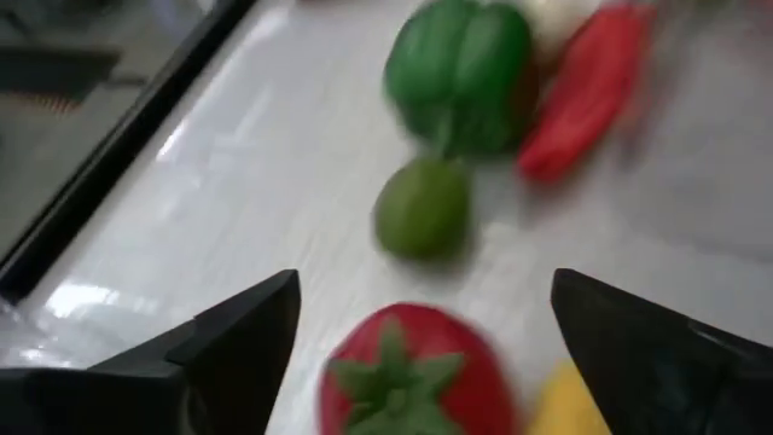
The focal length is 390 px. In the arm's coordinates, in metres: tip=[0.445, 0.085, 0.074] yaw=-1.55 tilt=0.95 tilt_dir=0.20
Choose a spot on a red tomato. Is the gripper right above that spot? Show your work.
Red tomato: pixel (405, 377)
Where the gripper would land: (439, 319)
Error right in the picture ~ -0.010 m
Error up in the picture ~ -0.020 m
Picture right, in the arm's axes = (cos(yaw), sin(yaw)) = (cos(-1.55), sin(-1.55)) = (0.021, -1.000)
Picture up, in the arm's axes = (-sin(yaw), cos(yaw)) = (1.000, 0.021)
Move = error right * picture right + error up * picture up = -0.010 * (0.021, -1.000) + (-0.020) * (1.000, 0.021) = (-0.020, 0.010) m
Goal = tip + move = (0.445, 0.085) + (-0.020, 0.010) = (0.425, 0.095) m
Length of the move = sqrt((-0.020)**2 + 0.010**2) = 0.022 m
Lined up (within 0.02 m)? 0.022 >= 0.02, so no
